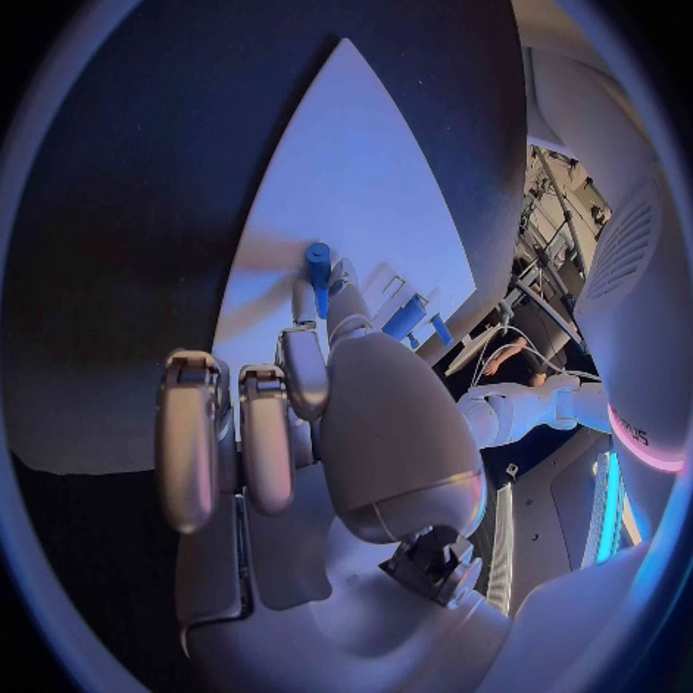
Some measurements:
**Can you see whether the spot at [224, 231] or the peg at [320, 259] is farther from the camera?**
The peg at [320, 259], it's more distant.

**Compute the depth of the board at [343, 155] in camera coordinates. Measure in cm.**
Roughly 8.1 centimetres from the viewpoint.

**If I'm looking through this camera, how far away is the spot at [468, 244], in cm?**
Close to 20.3 centimetres.

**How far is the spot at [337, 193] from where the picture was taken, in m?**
0.094 metres or so.

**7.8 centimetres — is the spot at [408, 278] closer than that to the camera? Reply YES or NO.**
NO

